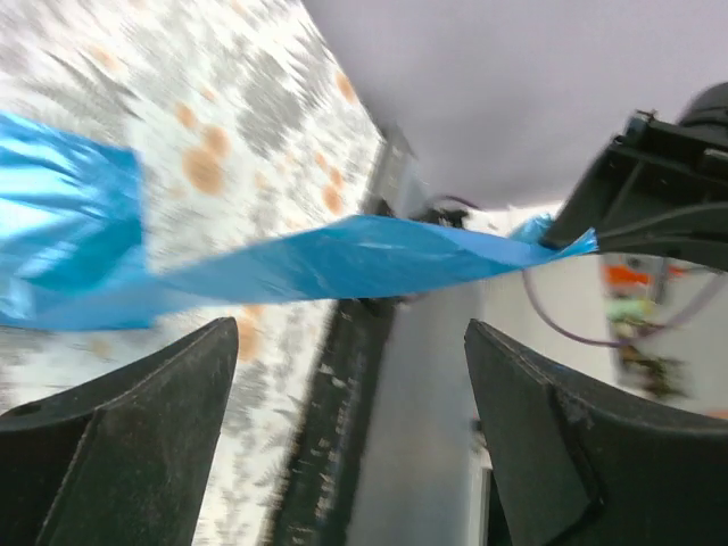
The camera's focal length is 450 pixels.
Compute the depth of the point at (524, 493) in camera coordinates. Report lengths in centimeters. 10.0 cm
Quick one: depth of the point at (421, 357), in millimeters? 789 mm
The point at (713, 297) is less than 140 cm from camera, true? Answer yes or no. no
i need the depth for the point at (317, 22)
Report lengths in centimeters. 71.4 cm
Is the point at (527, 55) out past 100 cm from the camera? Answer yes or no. no
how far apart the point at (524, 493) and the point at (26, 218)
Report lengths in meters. 0.339 m
